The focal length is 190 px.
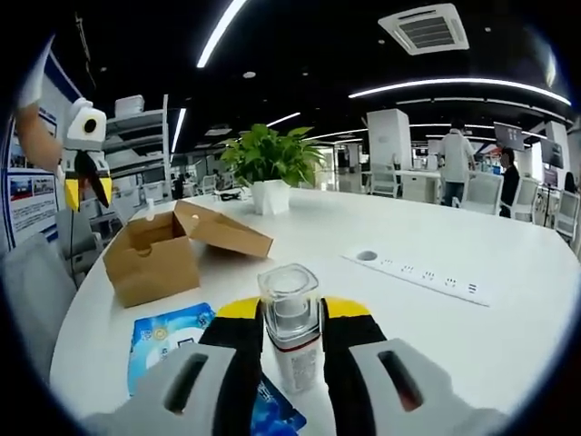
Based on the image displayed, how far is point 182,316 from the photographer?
162 mm

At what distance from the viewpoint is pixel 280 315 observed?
0.088 metres

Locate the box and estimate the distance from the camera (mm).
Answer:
[152,262], 225 mm

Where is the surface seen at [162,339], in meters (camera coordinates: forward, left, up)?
(0.124, 0.127, -0.122)

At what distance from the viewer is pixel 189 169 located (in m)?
5.418

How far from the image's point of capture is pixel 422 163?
4.372 m

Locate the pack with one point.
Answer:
(168,334)

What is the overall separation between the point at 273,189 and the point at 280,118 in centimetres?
530.3

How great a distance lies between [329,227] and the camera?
52.0 centimetres

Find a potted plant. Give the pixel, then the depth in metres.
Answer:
[268,165], 0.635 metres

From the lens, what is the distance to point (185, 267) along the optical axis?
0.261 meters

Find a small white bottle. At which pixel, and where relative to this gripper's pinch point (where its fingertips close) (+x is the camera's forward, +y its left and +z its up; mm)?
[290, 303], offset (-42, 12, 12)

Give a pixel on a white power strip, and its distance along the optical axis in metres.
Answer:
(426, 275), 0.245 metres

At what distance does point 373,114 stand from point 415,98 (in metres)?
1.482

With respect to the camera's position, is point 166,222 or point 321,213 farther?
point 321,213

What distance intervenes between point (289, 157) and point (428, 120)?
21.064 feet

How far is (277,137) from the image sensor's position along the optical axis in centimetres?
64.5

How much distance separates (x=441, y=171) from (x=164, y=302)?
282.2 cm

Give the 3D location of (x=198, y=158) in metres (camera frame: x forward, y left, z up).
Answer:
(5.540, 3.057, 1.834)

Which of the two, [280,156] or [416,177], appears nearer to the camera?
[280,156]

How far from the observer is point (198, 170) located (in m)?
5.589

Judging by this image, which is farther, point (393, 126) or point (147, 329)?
point (393, 126)

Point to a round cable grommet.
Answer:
(367, 255)
